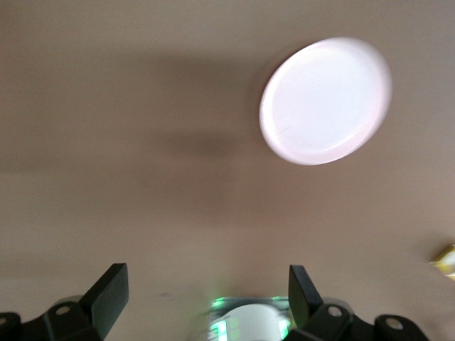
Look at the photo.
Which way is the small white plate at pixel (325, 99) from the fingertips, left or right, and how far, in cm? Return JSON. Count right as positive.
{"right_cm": 15.8}
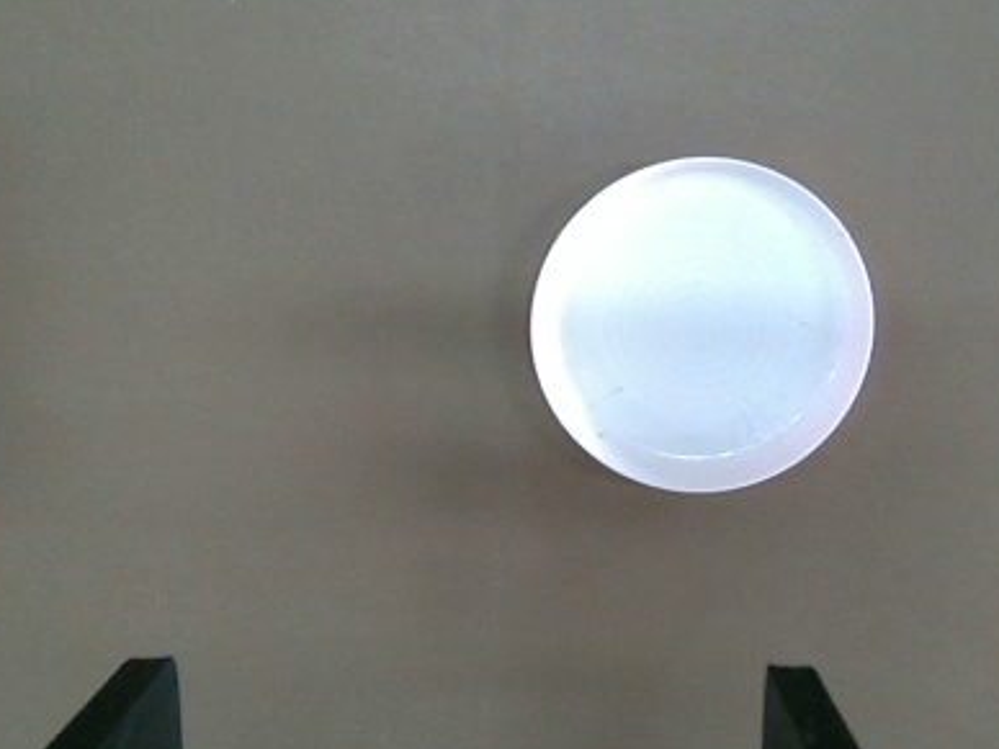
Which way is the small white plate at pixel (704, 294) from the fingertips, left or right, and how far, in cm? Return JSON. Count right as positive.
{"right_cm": 10.1}
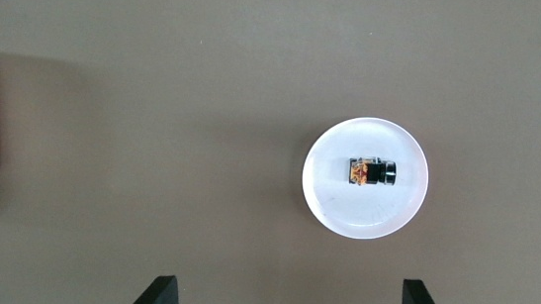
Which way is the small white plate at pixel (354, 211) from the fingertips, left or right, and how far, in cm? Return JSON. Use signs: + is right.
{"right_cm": 7.0}
